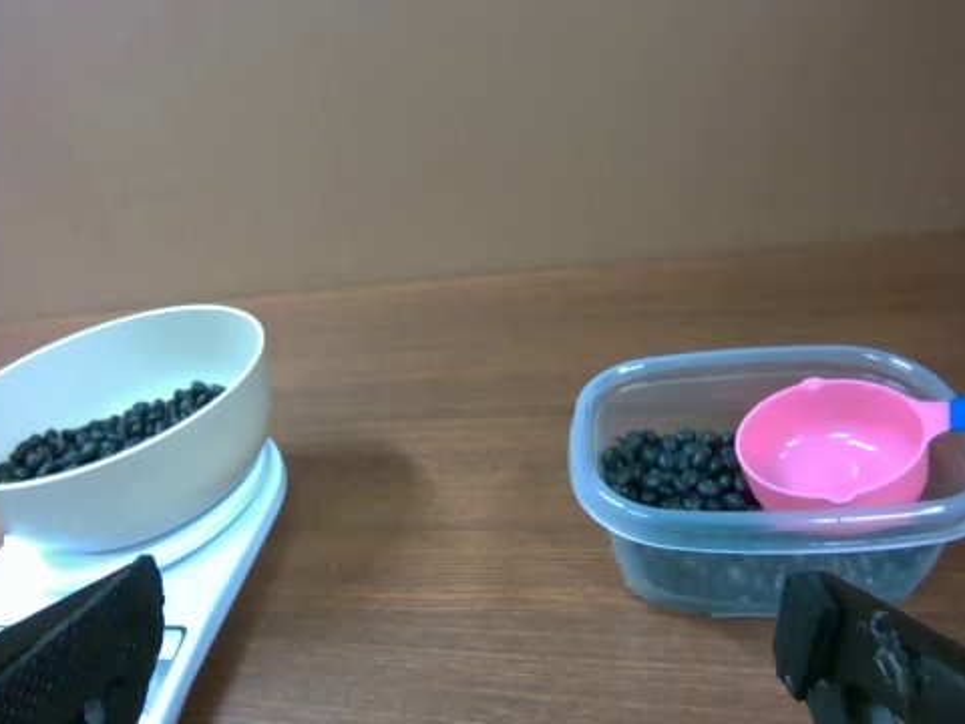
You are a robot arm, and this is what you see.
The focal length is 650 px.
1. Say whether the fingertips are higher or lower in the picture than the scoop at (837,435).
The fingertips are lower in the picture.
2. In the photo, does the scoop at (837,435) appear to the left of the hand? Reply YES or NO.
NO
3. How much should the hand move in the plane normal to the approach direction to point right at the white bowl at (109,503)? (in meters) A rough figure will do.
It's 0.16 meters to the left and 0.10 meters down.
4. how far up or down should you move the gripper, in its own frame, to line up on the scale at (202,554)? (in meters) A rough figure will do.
The TCP, moving up or down in the gripper frame to center on the scale at (202,554), needs to go 0.15 meters down.
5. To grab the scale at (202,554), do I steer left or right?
Should be left.
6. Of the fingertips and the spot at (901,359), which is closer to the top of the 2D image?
The spot at (901,359) is closer to the top edge than the fingertips.
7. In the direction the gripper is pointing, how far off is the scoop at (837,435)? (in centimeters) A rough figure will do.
18 centimeters ahead.
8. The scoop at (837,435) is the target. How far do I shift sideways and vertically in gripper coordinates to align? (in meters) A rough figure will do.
The in-plane displacement from the gripper axis to the scoop at (837,435) amounts to 0.16 meters to the right and 0.08 meters down.
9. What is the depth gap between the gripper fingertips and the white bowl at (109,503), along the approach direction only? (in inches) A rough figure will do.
Looks like 6 inches.
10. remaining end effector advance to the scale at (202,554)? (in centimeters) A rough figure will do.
19 centimeters.
